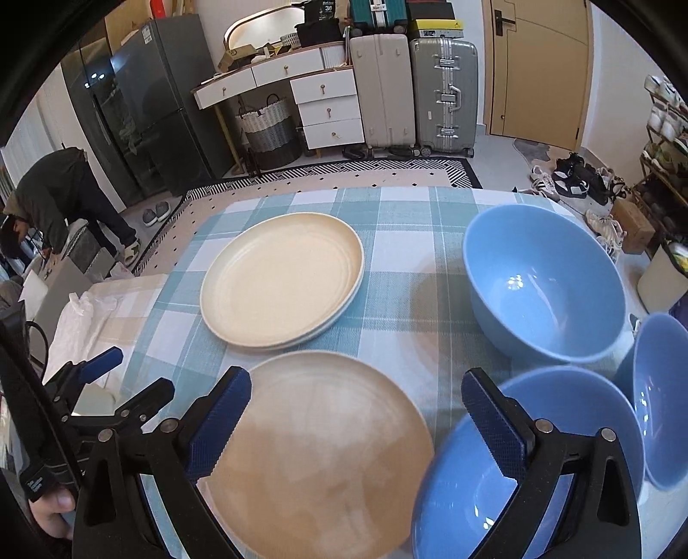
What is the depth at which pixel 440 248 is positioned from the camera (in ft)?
1.129

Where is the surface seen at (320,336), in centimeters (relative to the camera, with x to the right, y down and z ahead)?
(-4.1, 4.3, 28.6)

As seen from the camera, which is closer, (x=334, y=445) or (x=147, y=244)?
(x=334, y=445)

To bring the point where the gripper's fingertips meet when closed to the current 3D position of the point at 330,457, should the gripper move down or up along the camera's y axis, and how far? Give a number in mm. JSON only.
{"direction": "down", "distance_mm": 100}

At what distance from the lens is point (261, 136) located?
4.837ft

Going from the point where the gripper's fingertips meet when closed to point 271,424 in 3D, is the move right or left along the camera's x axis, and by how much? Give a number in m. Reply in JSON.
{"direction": "left", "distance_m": 0.082}

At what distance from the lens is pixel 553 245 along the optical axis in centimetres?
24.2

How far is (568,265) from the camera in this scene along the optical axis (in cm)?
23.3

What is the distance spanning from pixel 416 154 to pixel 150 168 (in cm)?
234.7

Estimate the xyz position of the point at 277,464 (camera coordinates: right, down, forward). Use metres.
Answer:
(-0.072, 0.150, 0.195)

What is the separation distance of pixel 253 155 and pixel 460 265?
195.4 centimetres

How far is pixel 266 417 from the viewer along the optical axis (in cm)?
22.0

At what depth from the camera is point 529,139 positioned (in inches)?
64.51

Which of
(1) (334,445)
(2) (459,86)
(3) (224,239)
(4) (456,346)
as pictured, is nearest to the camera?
(1) (334,445)

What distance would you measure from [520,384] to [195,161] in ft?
7.465

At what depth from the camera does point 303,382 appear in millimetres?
241

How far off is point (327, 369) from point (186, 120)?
6.729 ft

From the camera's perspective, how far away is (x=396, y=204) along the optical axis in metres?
0.410

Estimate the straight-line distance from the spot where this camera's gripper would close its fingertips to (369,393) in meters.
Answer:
0.109

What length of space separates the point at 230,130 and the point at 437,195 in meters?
2.003

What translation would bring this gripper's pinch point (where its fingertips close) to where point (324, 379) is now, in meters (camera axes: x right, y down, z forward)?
(-0.032, 0.041, 0.111)

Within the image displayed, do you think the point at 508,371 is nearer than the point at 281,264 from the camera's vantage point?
Yes

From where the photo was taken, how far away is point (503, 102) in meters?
1.446

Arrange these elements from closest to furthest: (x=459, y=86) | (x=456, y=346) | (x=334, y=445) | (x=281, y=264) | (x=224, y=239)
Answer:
1. (x=334, y=445)
2. (x=456, y=346)
3. (x=281, y=264)
4. (x=224, y=239)
5. (x=459, y=86)

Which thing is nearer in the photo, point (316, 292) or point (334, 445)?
point (334, 445)

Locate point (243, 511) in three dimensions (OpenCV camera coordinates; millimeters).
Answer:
(-106, 199, 167)

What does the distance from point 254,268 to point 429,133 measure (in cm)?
152.8
